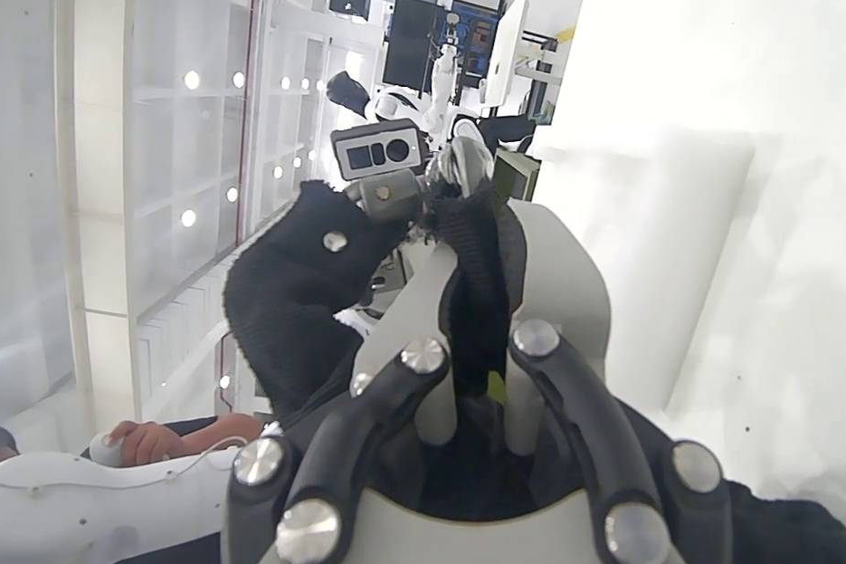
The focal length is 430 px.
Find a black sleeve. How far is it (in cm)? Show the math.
Pixel: (286, 290)
Edges: (265, 390), (340, 193)
Size in pixels = √((340 - 265)² + (390 - 193)²) = 211 px
Real size ≈ 5.4 cm
Depth = focal length × real size / size in pixels = 430 × 5.4 / 211 = 11.0 cm
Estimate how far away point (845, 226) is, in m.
0.16
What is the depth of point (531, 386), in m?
0.09
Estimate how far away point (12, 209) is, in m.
3.57
